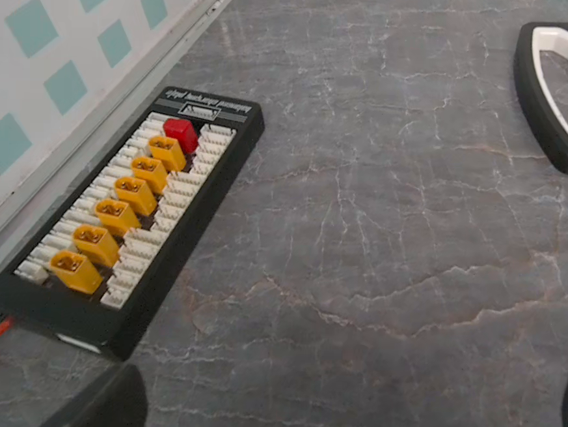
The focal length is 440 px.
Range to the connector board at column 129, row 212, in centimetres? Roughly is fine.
22 centimetres.
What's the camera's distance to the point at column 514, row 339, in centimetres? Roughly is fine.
18 centimetres.
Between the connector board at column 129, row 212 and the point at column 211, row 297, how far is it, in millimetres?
55 millimetres.
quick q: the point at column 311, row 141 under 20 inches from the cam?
Yes.
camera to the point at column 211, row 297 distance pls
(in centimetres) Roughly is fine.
22 centimetres.
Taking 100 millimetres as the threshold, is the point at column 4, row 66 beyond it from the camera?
Yes.
